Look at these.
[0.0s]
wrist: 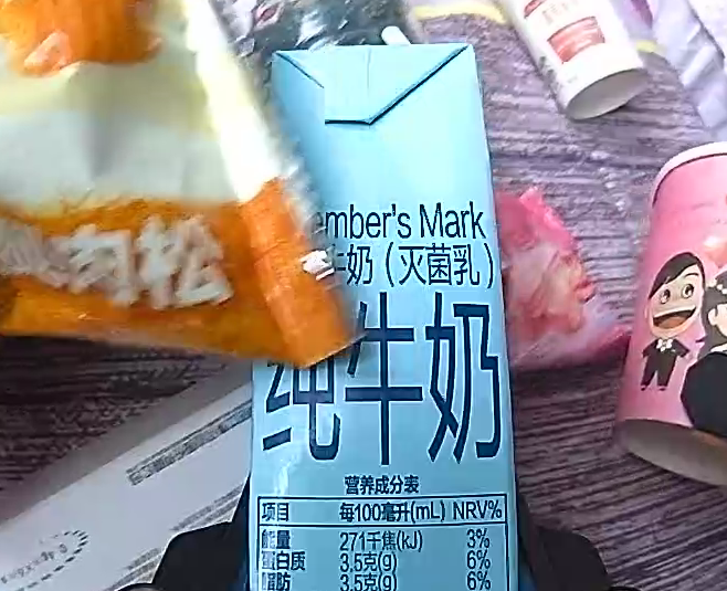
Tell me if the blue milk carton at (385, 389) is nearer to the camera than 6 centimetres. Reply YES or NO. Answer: NO
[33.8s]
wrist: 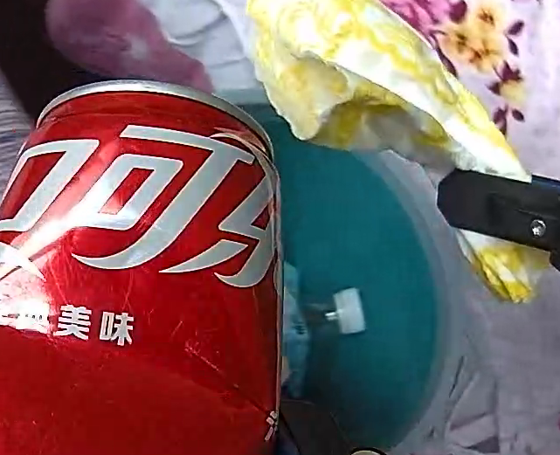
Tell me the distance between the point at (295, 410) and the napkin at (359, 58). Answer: 9.7 centimetres
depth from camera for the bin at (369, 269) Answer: Somewhere near 40.3 centimetres.
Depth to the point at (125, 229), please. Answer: Looks like 8.2 centimetres.
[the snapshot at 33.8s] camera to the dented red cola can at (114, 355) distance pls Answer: The depth is 7.7 centimetres.
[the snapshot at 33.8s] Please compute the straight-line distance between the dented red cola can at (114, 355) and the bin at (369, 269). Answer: About 34.0 centimetres.
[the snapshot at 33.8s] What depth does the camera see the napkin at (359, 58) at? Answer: Somewhere near 14.7 centimetres.
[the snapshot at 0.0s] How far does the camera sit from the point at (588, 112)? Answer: 28.7 centimetres or so.
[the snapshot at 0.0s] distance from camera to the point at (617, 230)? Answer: It's roughly 26.0 centimetres from the lens.
